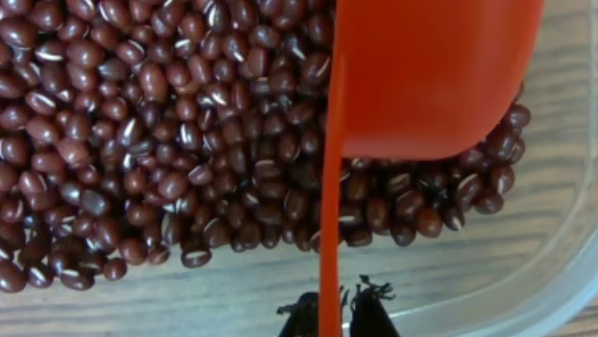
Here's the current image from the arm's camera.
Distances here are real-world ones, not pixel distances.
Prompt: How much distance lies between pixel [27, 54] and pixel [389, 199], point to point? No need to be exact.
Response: 10 centimetres.

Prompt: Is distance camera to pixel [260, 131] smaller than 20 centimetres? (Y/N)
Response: Y.

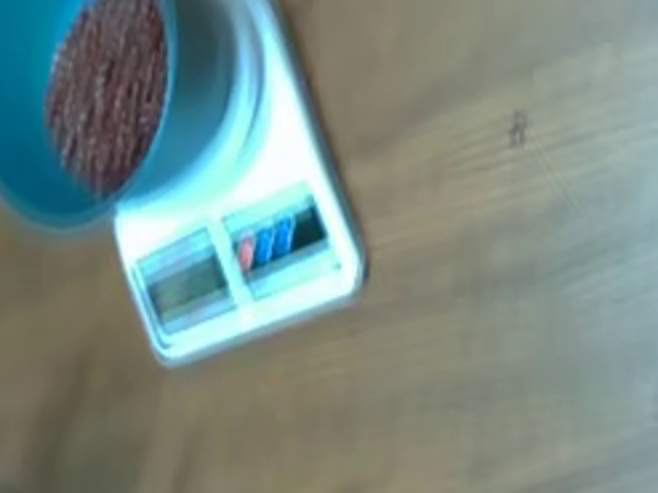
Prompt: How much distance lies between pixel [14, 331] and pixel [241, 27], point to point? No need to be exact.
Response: 31 centimetres.

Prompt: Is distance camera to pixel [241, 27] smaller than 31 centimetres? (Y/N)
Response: N.

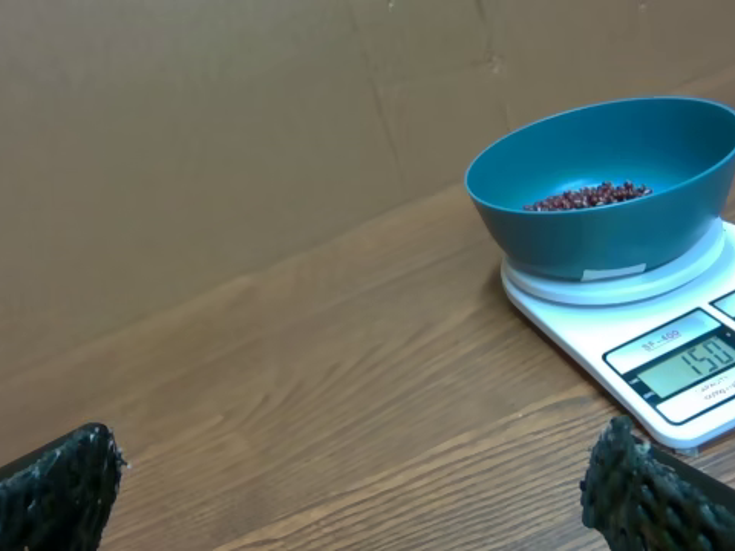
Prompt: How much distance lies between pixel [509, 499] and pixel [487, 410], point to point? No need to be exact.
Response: 6 centimetres.

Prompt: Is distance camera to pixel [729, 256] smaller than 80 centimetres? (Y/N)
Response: Y.

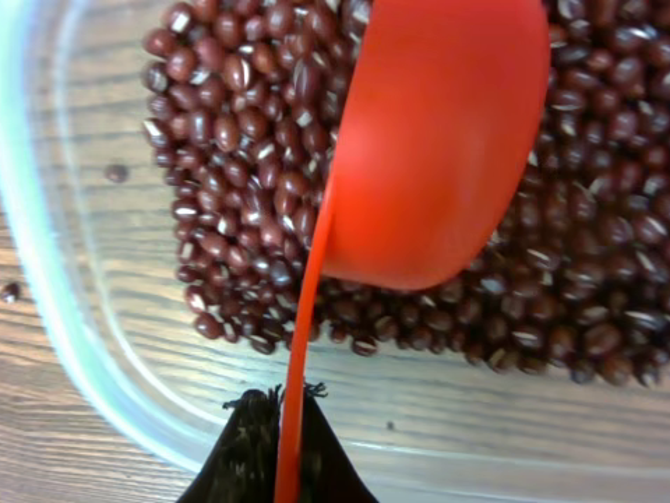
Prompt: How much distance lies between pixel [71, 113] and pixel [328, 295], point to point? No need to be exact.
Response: 11 centimetres.

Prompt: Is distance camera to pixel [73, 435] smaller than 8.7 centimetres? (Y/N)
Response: N.

